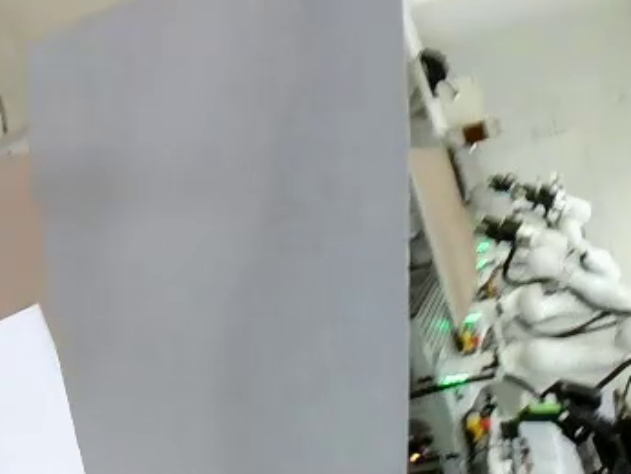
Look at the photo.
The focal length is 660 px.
Assess if the point at [425, 338] is at a larger distance from the camera than the point at [438, 115]. Return JSON.
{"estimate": false}
how far away is the point at [588, 110] from the camera in this shot
Measure in meters. Return JSON.
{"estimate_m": 4.17}
depth from camera for the point at [181, 319]
Measure in meters. Return JSON.
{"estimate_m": 0.18}
What's the camera's distance to the point at [549, 88]? Measure in meters. Return JSON.
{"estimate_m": 4.22}
